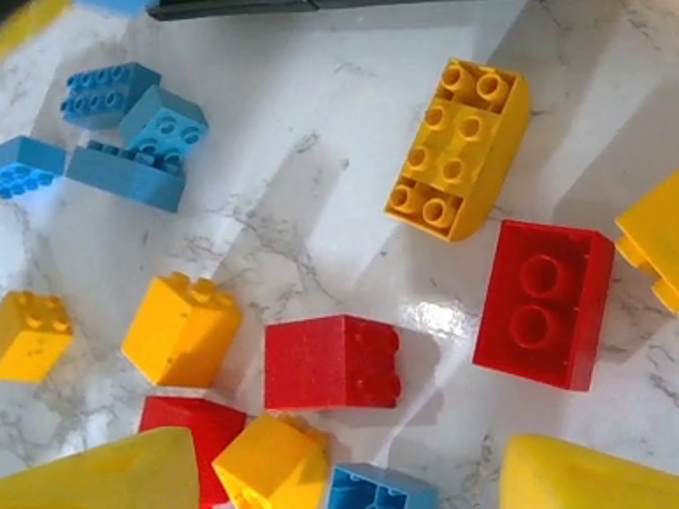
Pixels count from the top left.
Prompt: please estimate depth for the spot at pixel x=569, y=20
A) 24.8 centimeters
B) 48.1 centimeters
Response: A) 24.8 centimeters

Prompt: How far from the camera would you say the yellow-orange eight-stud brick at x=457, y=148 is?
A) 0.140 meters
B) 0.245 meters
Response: B) 0.245 meters

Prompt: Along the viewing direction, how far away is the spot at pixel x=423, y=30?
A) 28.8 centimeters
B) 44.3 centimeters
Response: A) 28.8 centimeters

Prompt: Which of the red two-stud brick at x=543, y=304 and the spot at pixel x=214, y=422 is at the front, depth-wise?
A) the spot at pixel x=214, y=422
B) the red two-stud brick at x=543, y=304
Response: B) the red two-stud brick at x=543, y=304

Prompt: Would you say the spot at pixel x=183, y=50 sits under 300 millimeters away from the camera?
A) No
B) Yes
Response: A) No

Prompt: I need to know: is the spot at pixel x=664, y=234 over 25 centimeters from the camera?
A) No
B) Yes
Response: A) No

